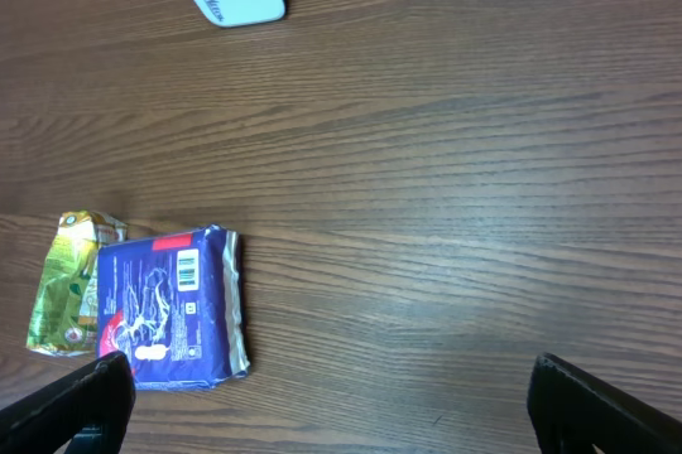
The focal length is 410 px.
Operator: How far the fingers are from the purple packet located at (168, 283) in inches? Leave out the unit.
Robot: 10.8
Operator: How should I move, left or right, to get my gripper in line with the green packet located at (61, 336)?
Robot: left
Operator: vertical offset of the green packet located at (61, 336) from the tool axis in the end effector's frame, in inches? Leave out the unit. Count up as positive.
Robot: -7.2
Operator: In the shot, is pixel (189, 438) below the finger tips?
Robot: yes
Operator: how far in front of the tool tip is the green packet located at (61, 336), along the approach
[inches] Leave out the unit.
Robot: 9.0
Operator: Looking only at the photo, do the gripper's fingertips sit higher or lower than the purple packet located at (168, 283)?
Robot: lower
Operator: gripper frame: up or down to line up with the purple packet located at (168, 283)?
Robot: down
